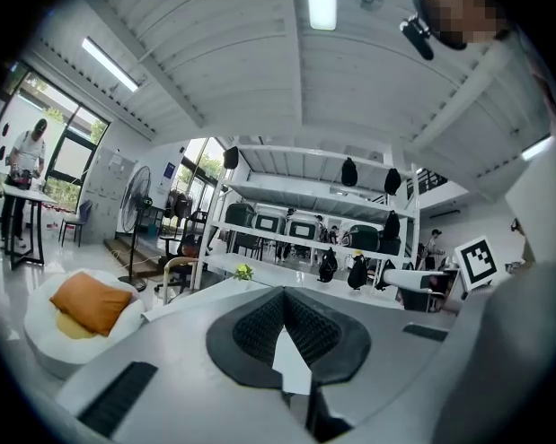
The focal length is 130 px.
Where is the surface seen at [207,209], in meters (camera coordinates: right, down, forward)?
(-3.151, -0.561, 5.618)

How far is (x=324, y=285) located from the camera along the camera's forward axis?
115.1cm

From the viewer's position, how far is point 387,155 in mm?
1563

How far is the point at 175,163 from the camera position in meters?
3.540

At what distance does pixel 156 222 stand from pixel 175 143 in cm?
248.9

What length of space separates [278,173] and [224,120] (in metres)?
1.609

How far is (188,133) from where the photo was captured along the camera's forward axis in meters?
2.287

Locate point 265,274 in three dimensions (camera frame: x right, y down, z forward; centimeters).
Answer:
(-11.3, 47.5, 116.0)

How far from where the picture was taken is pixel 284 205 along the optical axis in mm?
1729

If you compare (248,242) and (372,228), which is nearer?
(372,228)

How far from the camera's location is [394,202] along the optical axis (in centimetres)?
136.1

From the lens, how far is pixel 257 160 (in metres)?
1.543

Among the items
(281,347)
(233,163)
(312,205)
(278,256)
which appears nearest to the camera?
(281,347)

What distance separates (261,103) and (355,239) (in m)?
2.244

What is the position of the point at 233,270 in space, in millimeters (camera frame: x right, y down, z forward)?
(-392, 424, 1114)

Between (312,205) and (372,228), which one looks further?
(312,205)

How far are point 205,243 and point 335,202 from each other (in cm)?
128.5

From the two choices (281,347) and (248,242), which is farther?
(248,242)

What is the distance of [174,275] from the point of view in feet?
5.217

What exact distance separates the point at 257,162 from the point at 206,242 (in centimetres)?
111.1

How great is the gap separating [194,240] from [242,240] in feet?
3.242

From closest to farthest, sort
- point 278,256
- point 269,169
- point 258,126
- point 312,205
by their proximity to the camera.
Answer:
point 312,205 → point 269,169 → point 258,126 → point 278,256

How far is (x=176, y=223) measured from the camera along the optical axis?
148.72 inches
